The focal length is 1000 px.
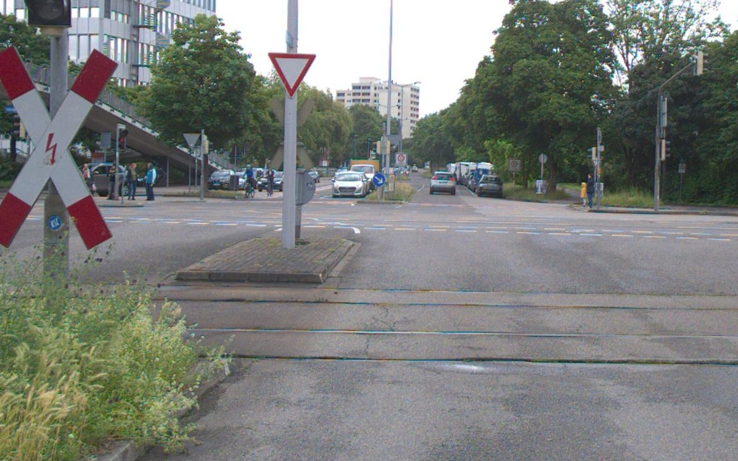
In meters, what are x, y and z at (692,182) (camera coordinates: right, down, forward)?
(19.97, -2.78, 60.41)

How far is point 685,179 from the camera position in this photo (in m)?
61.2

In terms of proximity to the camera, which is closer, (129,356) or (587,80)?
(129,356)

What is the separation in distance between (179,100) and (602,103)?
93.5 feet

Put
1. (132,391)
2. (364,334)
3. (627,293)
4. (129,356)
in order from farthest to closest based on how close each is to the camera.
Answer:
(627,293)
(364,334)
(129,356)
(132,391)

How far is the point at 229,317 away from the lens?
10360 mm

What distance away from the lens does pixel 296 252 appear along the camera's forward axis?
1641 cm

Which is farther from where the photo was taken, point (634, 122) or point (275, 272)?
point (634, 122)

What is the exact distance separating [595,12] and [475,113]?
1030 centimetres

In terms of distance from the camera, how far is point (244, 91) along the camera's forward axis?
5112 cm

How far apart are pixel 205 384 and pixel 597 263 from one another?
11285mm

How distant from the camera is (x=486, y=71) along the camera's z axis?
221 feet

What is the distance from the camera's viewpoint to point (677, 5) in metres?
65.4

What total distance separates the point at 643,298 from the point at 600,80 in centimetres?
5459

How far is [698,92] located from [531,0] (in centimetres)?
1333

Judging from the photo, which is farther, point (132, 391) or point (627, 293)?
point (627, 293)

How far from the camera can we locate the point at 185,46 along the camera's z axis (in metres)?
52.0

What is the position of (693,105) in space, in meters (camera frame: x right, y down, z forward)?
(19.88, -7.26, 59.76)

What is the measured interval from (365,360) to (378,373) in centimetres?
66

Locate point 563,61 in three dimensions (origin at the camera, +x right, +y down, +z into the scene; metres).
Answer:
(12.80, -10.62, 64.54)

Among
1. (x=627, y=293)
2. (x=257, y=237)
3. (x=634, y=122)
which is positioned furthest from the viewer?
(x=634, y=122)

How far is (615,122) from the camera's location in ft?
200

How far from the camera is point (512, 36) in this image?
67.1 meters
